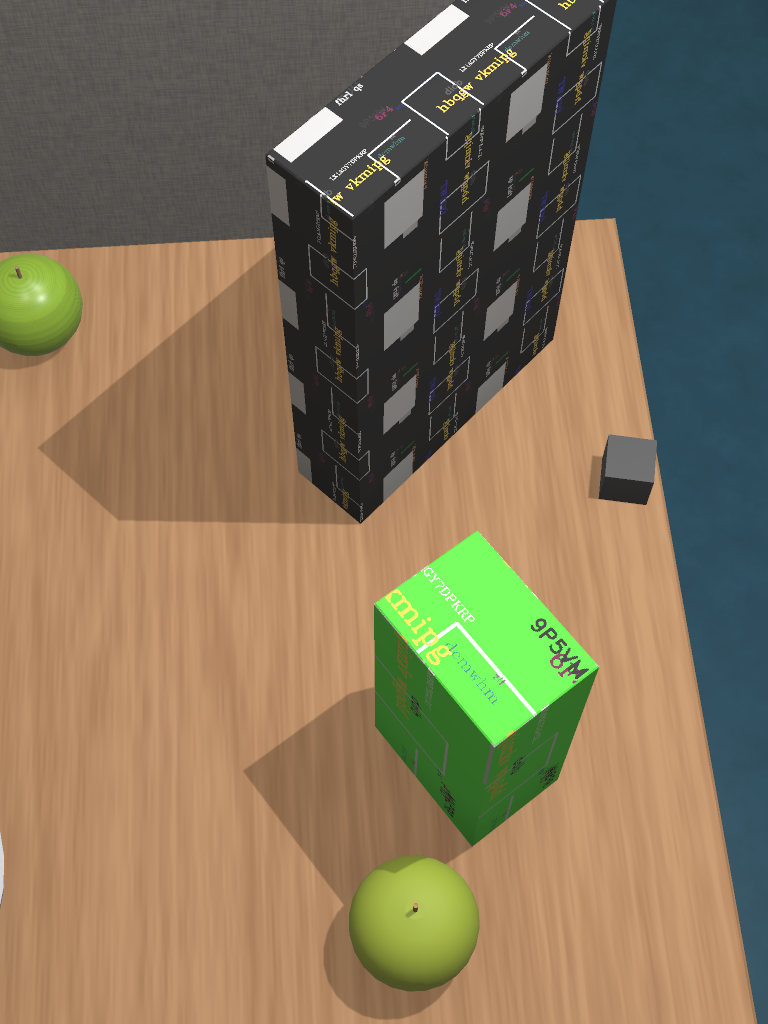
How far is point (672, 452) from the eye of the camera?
79.55 inches

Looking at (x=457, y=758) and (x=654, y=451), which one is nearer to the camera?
(x=457, y=758)

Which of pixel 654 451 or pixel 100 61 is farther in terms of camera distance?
pixel 100 61

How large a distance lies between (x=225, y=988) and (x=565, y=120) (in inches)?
19.27

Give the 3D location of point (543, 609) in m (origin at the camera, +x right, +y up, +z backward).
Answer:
(0.075, -0.046, -0.690)

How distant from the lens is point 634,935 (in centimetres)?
80.0

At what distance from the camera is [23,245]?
5.146 ft

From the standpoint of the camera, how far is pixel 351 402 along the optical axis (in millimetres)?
787

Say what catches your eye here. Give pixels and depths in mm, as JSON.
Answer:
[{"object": "box", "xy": [477, 685], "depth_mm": 673}]

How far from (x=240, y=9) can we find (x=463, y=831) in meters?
0.801

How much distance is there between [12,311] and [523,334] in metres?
0.319

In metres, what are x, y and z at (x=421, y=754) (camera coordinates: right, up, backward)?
(0.020, -0.130, -0.793)

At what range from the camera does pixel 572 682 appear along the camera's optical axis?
674mm

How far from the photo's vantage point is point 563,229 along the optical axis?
85.5cm

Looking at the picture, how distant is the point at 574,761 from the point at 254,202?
2.840 feet

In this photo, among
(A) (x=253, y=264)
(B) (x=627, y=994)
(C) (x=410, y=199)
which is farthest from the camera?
(A) (x=253, y=264)

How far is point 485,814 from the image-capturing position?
0.772m

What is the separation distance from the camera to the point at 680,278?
2152 millimetres
